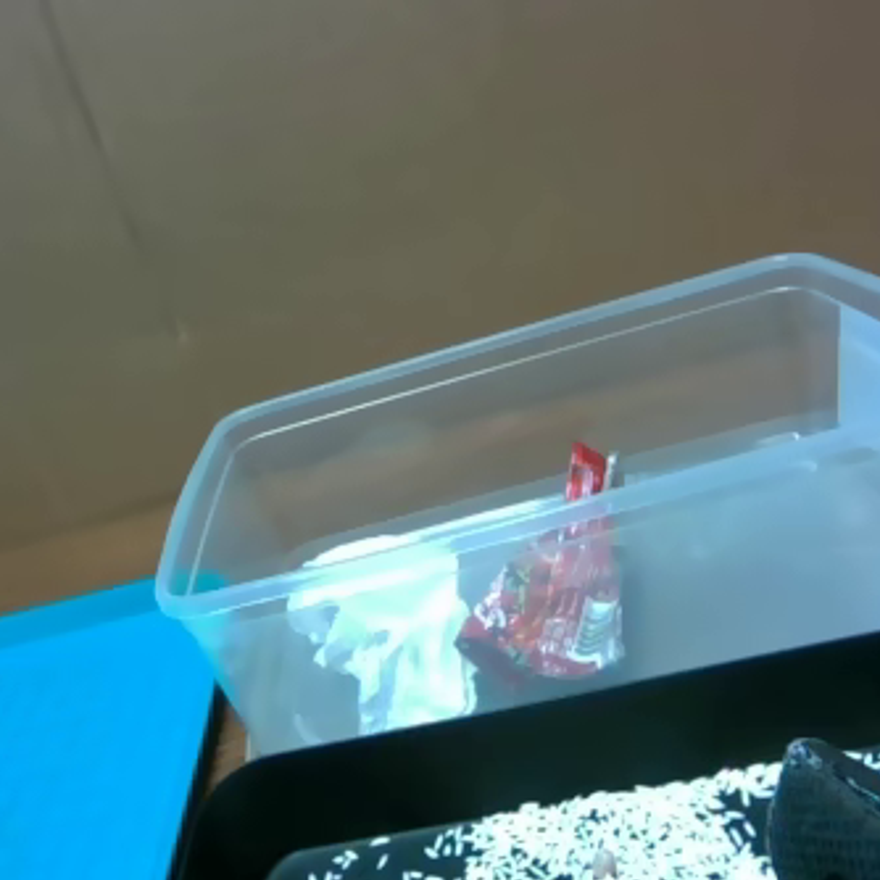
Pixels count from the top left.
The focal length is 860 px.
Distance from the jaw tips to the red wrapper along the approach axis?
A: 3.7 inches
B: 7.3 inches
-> B
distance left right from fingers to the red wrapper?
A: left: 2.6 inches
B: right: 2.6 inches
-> B
